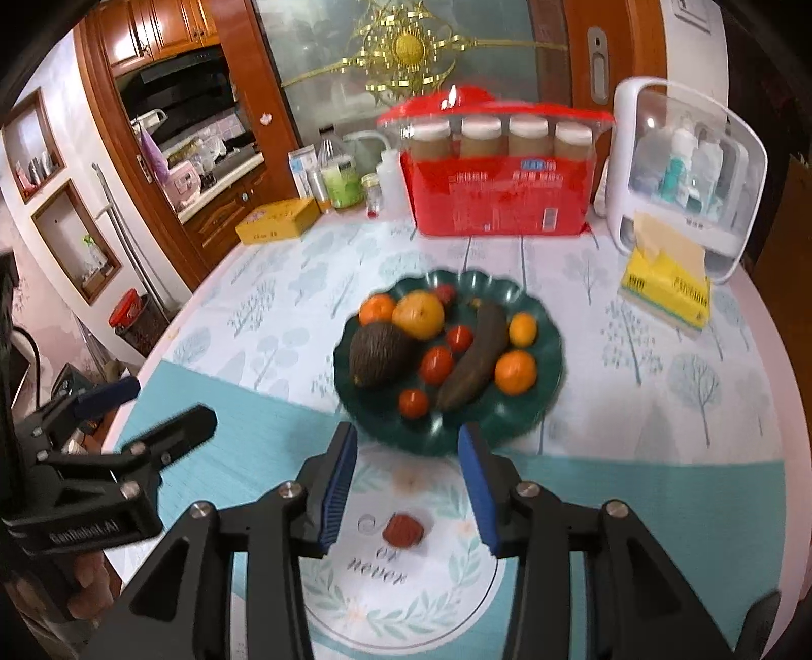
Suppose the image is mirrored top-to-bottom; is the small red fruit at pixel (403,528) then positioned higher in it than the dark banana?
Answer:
yes
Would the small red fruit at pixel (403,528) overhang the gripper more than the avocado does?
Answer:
no
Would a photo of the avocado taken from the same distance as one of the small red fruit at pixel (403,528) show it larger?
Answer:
yes
